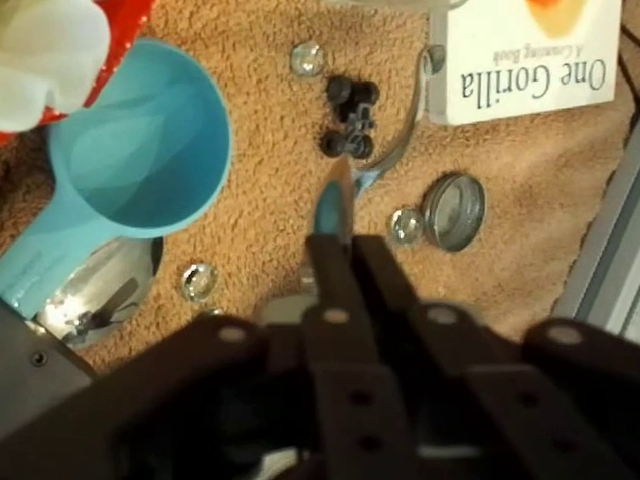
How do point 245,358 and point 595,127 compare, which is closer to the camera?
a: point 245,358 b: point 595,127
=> a
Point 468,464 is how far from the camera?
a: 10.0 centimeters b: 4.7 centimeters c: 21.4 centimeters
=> a
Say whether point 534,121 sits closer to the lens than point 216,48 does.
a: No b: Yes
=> a
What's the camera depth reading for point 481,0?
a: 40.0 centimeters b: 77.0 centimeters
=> a
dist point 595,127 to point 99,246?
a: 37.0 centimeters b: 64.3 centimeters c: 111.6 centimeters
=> a
